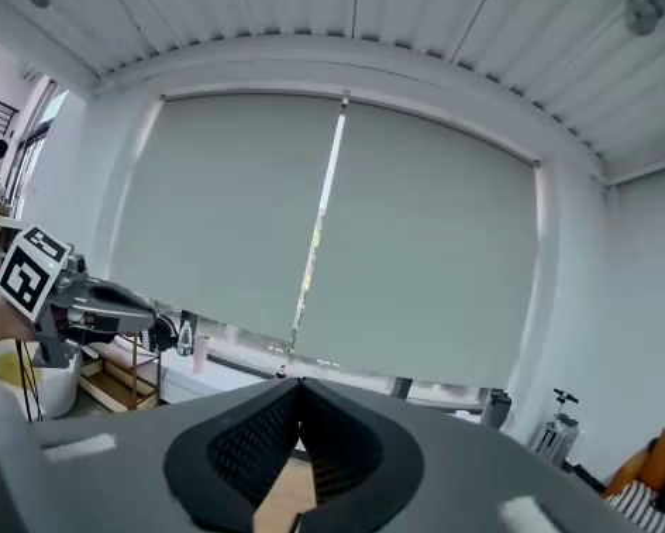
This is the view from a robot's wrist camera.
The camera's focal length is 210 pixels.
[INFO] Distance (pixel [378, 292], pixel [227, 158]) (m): 1.44
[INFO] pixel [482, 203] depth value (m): 1.43
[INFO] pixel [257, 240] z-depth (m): 1.36
